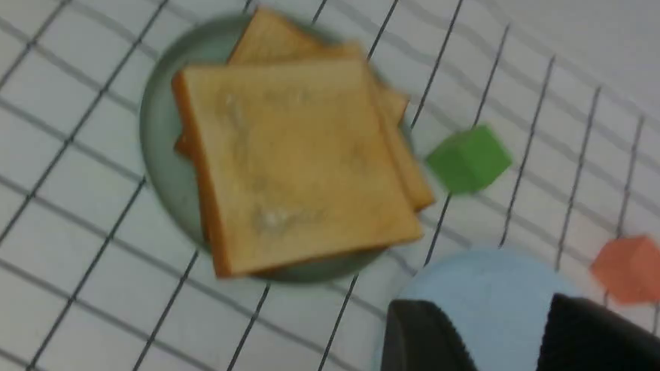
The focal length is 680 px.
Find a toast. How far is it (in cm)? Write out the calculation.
Pixel: (302, 192)
Endpoints: (275, 63), (320, 257)
Apparent span = sqrt((320 - 275)^2 + (257 - 63)^2) = 199 px
Physical span ≈ 11.3 cm
Distance = focal length * physical span / apparent span = 680 * 11.3 / 199 = 38.6 cm
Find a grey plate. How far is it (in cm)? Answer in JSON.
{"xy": [205, 45], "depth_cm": 43.5}
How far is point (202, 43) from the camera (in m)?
0.435
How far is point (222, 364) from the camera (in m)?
0.386
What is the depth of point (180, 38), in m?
0.430
